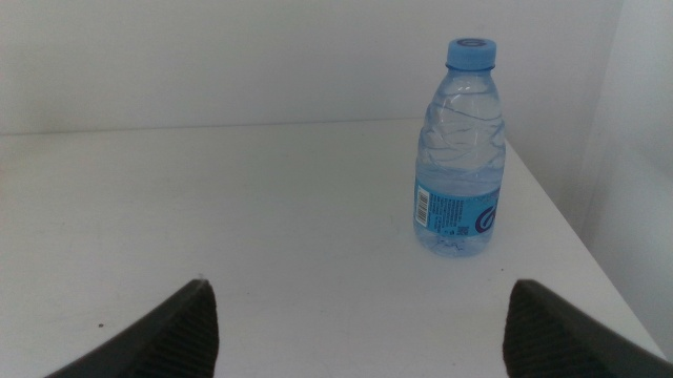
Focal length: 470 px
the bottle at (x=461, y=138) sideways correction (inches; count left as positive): -3.2
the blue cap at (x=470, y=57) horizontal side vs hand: right
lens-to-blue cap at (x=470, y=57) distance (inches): 12.2
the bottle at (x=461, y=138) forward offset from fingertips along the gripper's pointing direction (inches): 9.1
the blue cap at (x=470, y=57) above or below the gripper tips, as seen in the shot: above
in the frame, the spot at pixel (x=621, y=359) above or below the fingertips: below
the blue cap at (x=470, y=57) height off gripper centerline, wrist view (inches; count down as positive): -1.8
